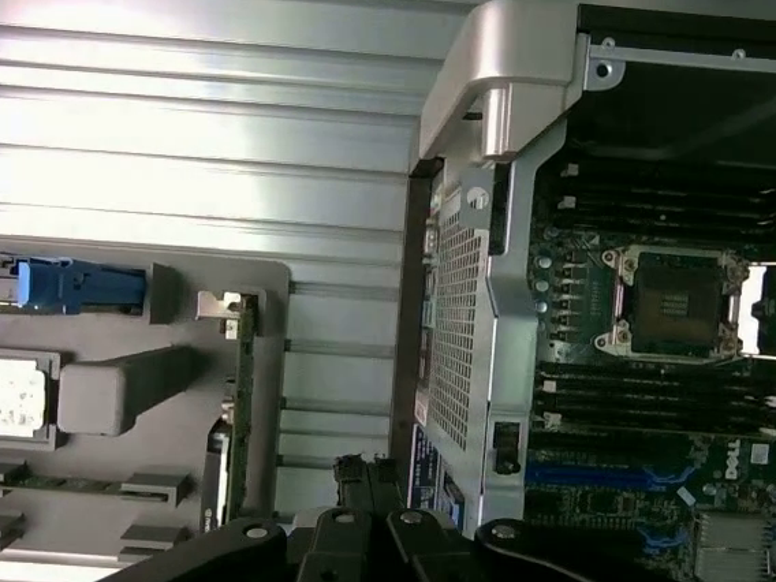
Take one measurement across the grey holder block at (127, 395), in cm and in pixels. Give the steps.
Physical size ~ 3.1 cm
Edges: (121, 356), (133, 425)
Size in pixels = sqrt((133 - 121)**2 + (425 - 356)**2) = 70 px
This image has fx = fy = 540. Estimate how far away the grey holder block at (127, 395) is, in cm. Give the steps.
Depth = focal length * physical size / size in pixels = 540 * 3.1 / 70 = 23.9 cm
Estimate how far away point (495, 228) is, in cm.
21.7
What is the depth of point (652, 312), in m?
0.349
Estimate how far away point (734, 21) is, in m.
0.199
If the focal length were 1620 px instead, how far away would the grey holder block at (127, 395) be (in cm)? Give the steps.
Depth = focal length * physical size / size in pixels = 1620 * 3.1 / 70 = 71.7 cm
